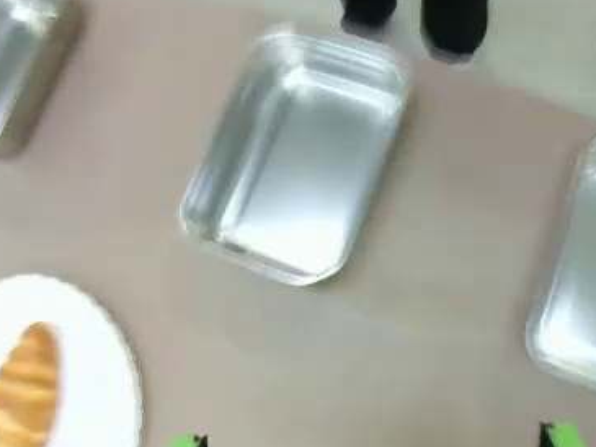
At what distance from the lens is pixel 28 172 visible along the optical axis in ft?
1.75

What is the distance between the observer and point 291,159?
48.3 centimetres

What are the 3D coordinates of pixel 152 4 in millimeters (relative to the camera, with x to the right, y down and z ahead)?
(-146, -219, 551)

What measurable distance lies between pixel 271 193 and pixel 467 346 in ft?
0.65

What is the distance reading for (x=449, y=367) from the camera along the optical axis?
420 millimetres

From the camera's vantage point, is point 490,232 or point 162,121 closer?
point 490,232

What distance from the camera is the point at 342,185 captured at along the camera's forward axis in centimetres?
46.7

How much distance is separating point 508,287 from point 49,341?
1.241ft

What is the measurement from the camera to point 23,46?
567 millimetres

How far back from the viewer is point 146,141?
0.52m

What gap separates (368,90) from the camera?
472 millimetres

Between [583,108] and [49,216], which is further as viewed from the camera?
[583,108]

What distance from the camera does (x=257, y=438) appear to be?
17.17 inches

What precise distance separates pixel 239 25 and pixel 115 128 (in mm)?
147

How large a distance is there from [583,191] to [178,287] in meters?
0.34

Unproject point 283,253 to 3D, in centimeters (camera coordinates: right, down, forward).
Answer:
(-1.2, 2.4, 46.7)

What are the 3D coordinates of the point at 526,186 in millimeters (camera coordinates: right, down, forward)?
(178, -31, 439)

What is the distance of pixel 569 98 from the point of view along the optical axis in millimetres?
1331

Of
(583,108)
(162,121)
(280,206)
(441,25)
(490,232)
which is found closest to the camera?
(490,232)

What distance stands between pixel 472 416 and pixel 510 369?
45 millimetres

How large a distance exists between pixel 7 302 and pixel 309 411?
29.2 cm

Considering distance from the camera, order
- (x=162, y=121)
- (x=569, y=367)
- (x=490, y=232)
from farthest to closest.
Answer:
1. (x=162, y=121)
2. (x=490, y=232)
3. (x=569, y=367)

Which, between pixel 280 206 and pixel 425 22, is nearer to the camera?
pixel 280 206
